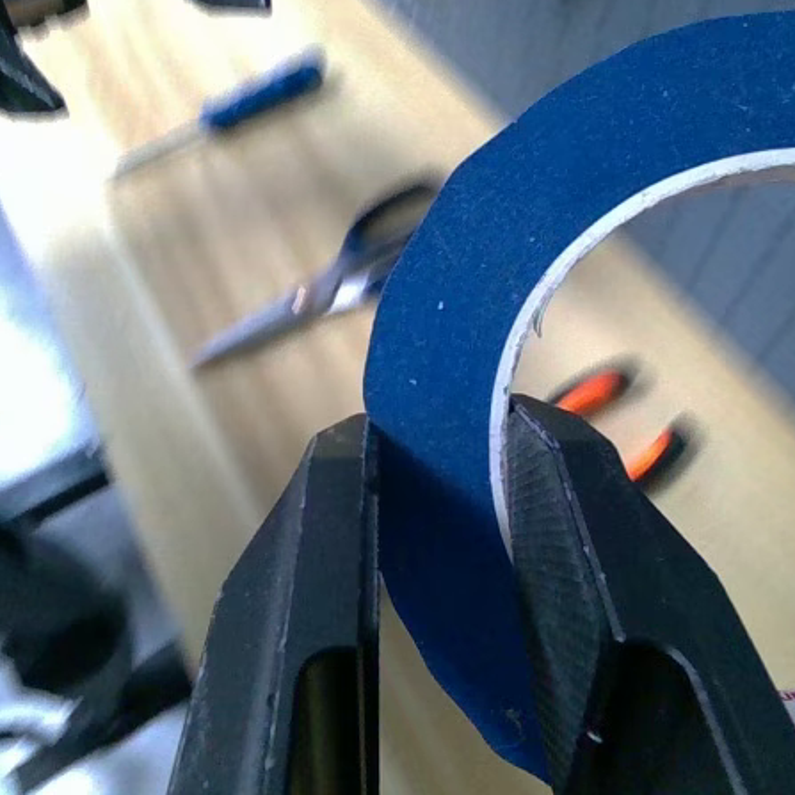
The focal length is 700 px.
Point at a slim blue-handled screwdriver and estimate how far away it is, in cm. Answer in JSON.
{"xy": [296, 79], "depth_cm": 44.4}
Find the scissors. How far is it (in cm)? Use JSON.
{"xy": [351, 283], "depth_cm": 37.1}
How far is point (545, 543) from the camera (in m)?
0.075
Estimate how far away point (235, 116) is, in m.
0.436
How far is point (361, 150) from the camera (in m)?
0.418
